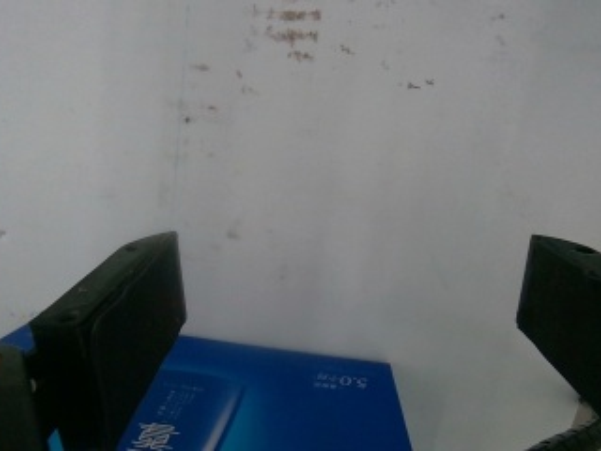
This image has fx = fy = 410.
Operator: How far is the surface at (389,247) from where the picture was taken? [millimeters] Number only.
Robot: 260
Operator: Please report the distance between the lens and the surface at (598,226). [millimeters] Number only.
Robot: 251
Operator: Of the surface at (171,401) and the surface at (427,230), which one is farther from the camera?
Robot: surface at (427,230)
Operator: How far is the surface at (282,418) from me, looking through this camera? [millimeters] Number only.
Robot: 215
